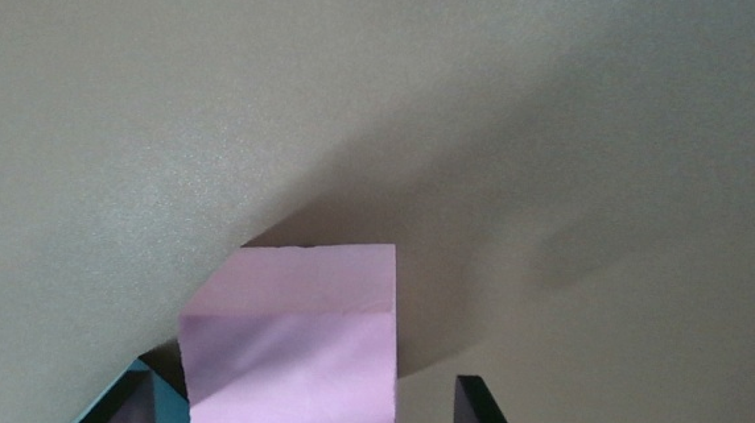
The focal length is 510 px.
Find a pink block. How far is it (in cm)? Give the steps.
Position in the image: (289, 331)
Opposite edges: (184, 368), (395, 368)
Apparent size = 395 − 184 = 211 px
True size ≈ 6.1 cm
Distance = focal length × true size ÷ apparent size = 510 × 6.1 ÷ 211 = 14.7 cm
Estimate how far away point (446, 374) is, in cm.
20.7
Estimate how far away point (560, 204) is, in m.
0.18
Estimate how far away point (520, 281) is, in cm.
19.4
